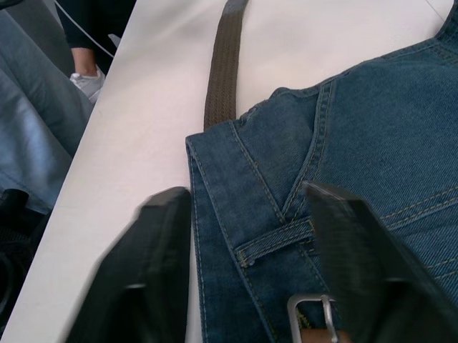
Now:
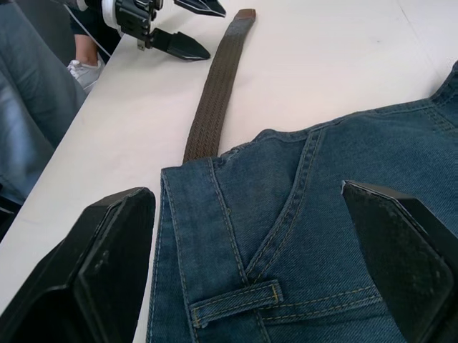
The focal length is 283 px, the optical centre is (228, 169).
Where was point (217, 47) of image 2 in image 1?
[217, 27]
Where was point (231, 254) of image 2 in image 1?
[266, 200]
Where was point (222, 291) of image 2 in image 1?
[263, 232]
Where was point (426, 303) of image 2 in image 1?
on the gripper
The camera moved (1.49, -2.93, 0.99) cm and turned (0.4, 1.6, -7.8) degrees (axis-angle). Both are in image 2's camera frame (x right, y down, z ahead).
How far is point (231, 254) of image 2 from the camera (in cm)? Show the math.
In image 1: (266, 200)
Lens distortion: small
With the camera's turn undone = (266, 200) rotated by (-0.4, -1.6, 7.8) degrees = (253, 206)
Disparity in y = 206 − 254 = -48 px
Pixels from centre = 206 − 169 = 37 px
Depth = (focal length × move down − pixels from centre × move ahead) / disparity = (283 × (-2.93) − 37 × 0.99) / (-48) = (-829.19 − 36.63) / (-48) = -865.82 / (-48) = 18.0 cm
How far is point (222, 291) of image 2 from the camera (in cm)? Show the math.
In image 1: (263, 232)
Lens distortion: small
With the camera's turn undone = (263, 232) rotated by (-0.4, -1.6, 7.8) degrees = (246, 238)
Disparity in y = 238 − 291 = -53 px
Pixels from centre = 238 − 169 = 69 px
Depth = (focal length × move down − pixels from centre × move ahead) / disparity = (283 × (-2.93) − 69 × 0.99) / (-53) = (-829.19 − 68.31) / (-53) = -897.5 / (-53) = 16.9 cm
